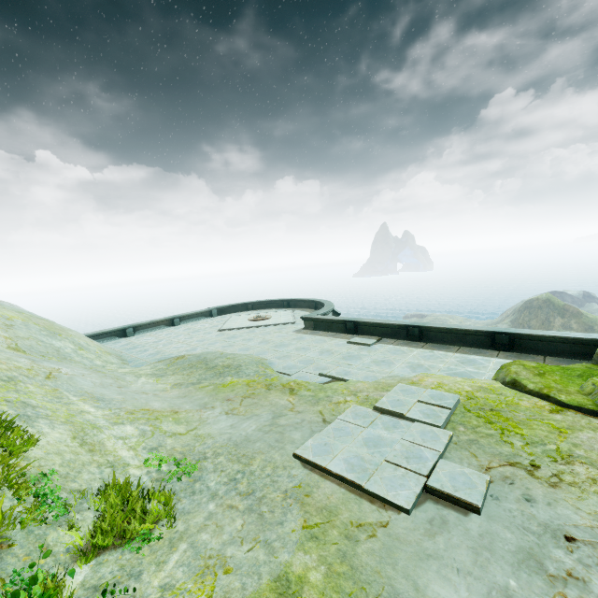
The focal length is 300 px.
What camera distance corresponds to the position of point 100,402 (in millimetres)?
7945

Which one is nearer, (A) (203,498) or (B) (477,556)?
(B) (477,556)

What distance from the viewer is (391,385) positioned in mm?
9062

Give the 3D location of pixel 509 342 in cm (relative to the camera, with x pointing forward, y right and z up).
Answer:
(1245, 877, -181)

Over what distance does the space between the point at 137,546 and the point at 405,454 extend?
4.61m

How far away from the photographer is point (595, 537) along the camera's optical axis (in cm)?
400

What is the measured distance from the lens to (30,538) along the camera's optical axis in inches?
157

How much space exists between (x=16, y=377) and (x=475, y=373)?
539 inches

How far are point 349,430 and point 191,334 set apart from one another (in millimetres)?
17433

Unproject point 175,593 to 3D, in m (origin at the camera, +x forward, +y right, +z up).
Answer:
(3.58, -1.48, -3.53)

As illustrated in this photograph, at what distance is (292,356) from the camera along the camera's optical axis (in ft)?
47.6

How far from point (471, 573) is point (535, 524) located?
1.35 metres

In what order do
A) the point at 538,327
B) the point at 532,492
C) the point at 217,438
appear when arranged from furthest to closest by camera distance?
1. the point at 538,327
2. the point at 217,438
3. the point at 532,492

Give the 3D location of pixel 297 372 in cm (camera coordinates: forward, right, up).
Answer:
(1210, -6, -297)

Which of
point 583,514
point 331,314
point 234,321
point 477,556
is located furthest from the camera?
point 234,321

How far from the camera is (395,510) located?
4.69m

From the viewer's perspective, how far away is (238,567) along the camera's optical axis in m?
3.88

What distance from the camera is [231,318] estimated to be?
85.9 ft

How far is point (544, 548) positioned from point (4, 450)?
7.92m

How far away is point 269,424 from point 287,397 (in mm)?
1482

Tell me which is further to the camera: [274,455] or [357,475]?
[274,455]

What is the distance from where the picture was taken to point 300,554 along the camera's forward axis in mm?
4043

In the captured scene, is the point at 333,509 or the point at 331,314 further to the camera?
the point at 331,314
